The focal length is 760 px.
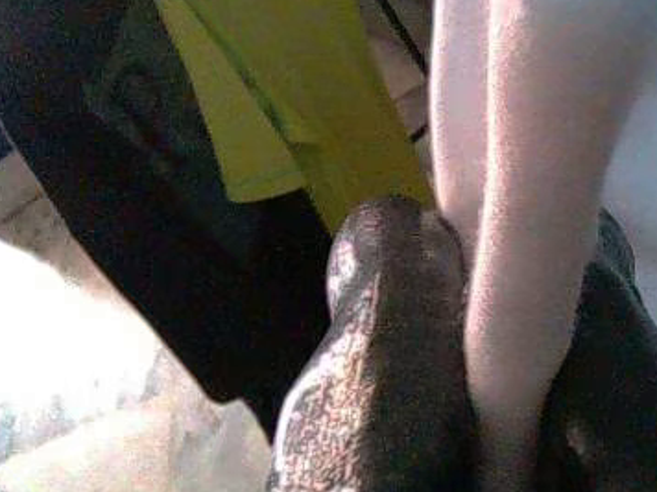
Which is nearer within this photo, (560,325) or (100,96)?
(560,325)

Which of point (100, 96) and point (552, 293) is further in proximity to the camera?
point (100, 96)

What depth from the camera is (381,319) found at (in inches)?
2.49

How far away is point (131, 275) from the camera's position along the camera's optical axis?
2.093ft

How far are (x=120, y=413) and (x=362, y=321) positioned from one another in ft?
3.983

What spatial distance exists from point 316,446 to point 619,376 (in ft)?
0.080

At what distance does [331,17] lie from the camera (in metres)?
0.836

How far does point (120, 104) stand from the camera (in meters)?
0.661

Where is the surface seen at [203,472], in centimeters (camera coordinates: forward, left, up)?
(107.2, 16.7, -31.0)

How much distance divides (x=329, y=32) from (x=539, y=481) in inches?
31.72

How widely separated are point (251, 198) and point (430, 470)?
59.6cm

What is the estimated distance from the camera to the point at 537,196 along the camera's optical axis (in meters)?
0.054

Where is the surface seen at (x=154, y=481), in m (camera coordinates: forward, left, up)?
(1.099, 0.239, -0.328)

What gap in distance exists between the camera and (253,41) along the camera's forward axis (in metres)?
0.658

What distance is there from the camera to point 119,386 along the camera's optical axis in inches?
49.26

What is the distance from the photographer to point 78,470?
117.4 centimetres

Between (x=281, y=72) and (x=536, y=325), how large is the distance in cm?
65.6

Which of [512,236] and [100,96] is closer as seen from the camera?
[512,236]

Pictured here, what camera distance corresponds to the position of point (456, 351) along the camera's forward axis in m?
0.062

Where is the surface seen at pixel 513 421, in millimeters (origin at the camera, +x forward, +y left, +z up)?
(60, -15, -14)

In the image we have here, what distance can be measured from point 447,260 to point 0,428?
54.75 inches
